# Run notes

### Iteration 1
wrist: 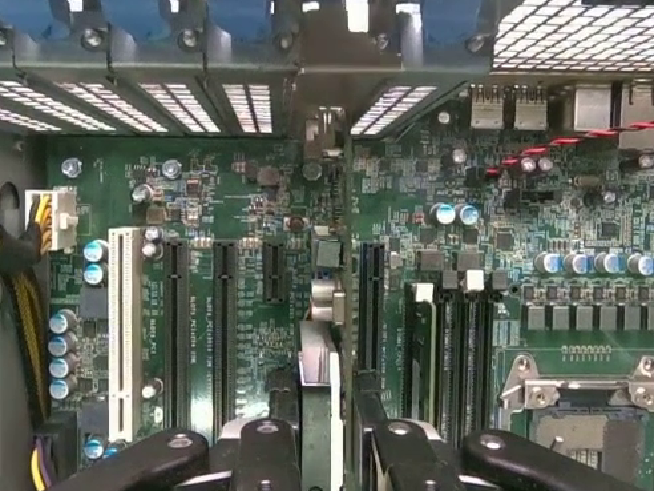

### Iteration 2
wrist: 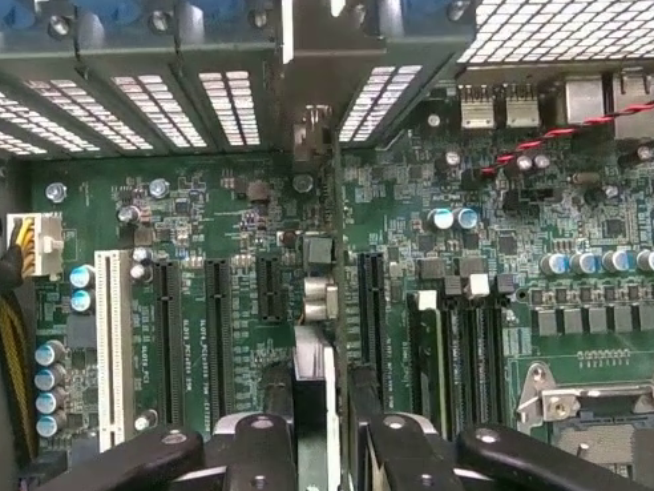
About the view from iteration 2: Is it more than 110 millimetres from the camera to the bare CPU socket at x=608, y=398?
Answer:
Yep
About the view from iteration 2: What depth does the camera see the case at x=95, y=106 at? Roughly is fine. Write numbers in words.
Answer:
One hundred thirty-six millimetres
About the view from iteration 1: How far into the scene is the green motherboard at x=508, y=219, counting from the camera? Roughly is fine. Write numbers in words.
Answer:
Two hundred twenty-seven millimetres
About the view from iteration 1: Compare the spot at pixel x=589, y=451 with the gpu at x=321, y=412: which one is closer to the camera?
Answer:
The gpu at x=321, y=412
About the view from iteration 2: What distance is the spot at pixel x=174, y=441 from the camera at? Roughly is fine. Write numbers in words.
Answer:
Ninety-eight millimetres
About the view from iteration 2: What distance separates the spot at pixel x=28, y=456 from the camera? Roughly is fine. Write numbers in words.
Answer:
One hundred ninety-seven millimetres
